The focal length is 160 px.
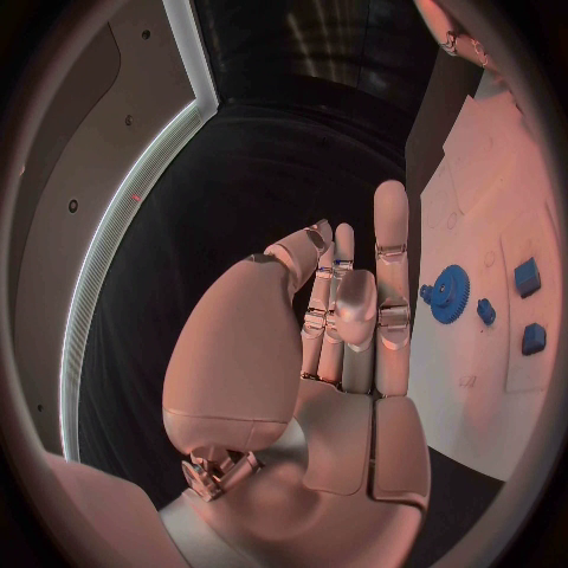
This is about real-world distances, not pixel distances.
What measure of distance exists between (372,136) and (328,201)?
59.6cm

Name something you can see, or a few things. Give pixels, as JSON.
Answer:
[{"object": "gear", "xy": [449, 292]}]

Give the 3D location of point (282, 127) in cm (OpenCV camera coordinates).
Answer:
(-2.0, -80.5, 83.4)

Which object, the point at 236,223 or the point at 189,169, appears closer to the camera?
the point at 236,223

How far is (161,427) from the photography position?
19.77 inches

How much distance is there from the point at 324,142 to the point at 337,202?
37.9 centimetres

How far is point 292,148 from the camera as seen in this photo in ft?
2.496

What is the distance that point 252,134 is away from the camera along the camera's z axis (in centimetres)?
85.6

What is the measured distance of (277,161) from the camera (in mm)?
746

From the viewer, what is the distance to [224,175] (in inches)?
30.84

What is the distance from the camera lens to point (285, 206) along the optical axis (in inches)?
26.03

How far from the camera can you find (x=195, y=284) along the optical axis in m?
0.640

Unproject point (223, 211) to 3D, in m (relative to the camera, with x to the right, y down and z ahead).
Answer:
(-0.305, -0.285, 0.714)

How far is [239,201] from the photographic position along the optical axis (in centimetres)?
71.0

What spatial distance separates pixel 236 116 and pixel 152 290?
3.917 feet

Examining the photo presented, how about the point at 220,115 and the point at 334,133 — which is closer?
the point at 334,133

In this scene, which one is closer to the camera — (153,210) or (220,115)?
(153,210)

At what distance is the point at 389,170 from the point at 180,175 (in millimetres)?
1323
